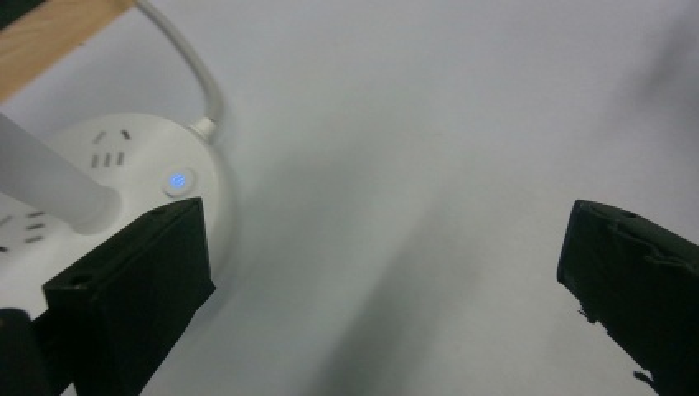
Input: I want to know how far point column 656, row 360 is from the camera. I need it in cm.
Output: 6.3 cm.
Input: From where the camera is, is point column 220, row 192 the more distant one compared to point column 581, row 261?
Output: Yep.
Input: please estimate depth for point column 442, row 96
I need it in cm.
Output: 23.0 cm.
